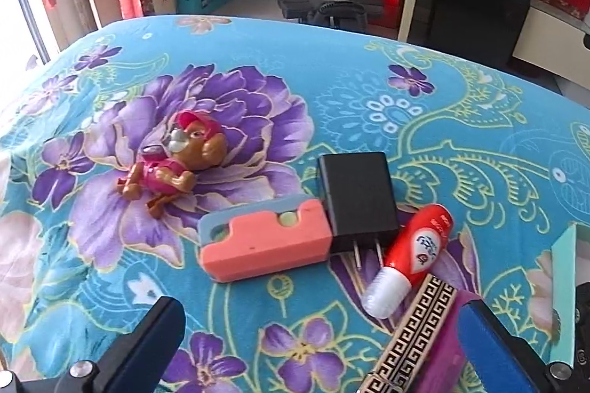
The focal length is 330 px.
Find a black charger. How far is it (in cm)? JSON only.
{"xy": [355, 187], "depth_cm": 17.9}
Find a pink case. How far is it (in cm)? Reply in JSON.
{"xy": [260, 245], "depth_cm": 16.3}
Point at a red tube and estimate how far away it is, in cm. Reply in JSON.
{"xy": [420, 240], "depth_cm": 17.1}
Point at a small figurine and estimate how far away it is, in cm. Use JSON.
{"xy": [195, 144], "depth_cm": 19.2}
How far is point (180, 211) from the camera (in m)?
0.196
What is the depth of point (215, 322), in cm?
15.5
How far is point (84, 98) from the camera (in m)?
0.260
